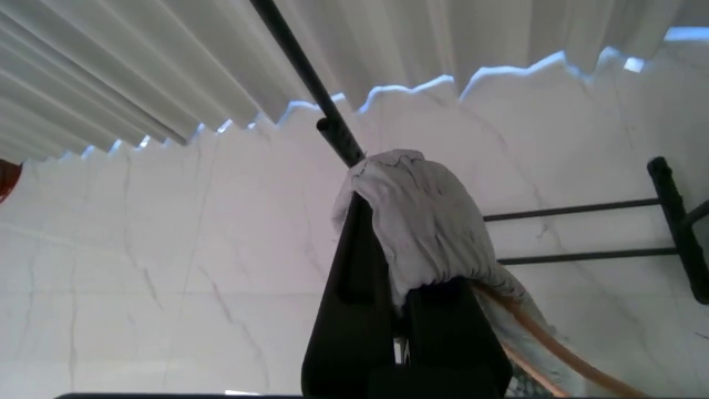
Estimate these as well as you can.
Is point (54,201) nearer than 110 cm to the camera or not?

No

What is the depth value of point (27,344)? Tell me briefly.

Point (27,344) sits 157 cm from the camera.

Between point (610,124) and point (335,61), how far is it? Tell me briefly.

Taking depth into account, point (335,61) and point (610,124) are 94 cm apart.

please estimate depth for point (197,215)
Tell me briefly.

From the lens, point (197,215) is about 157 cm away.

How far away from the viewer does point (335,61) sit? Tell me briefly.

Along the camera's viewing axis, point (335,61) is 128 cm out.

Point (54,201) from point (27,344), distance? Tell me briefly.

Point (27,344) lies at a distance from point (54,201) of about 75 cm.

Which has the larger depth value, point (499,218) or point (100,237)? Tell me briefly.

Comparing how far point (499,218) and point (100,237) are from the camera, the farther is point (100,237).

Checking: how far is point (610,124) from my camera right now? Tell me briefly.

The distance between the lens and point (610,124) is 114 cm.

